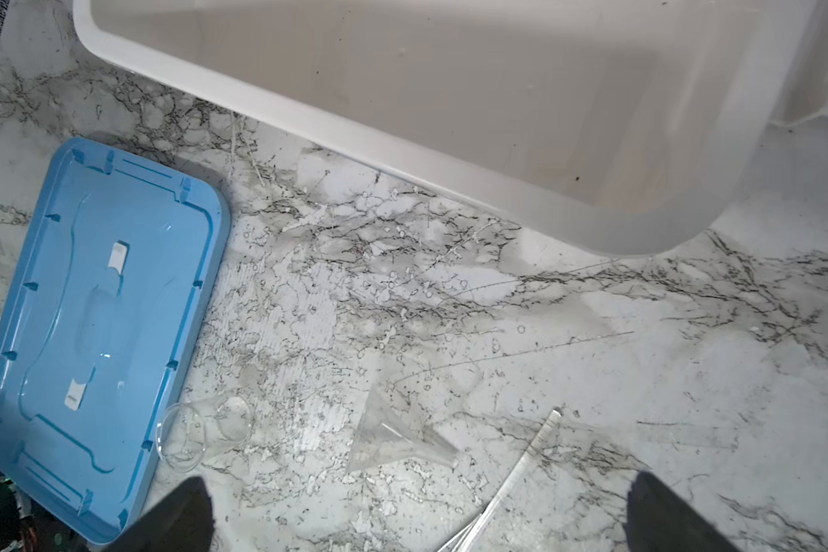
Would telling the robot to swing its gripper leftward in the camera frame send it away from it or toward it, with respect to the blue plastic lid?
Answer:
Toward it.
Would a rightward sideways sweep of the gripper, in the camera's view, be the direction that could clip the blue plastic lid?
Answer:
No.
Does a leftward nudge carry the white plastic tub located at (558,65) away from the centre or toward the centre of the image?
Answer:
Toward the centre.
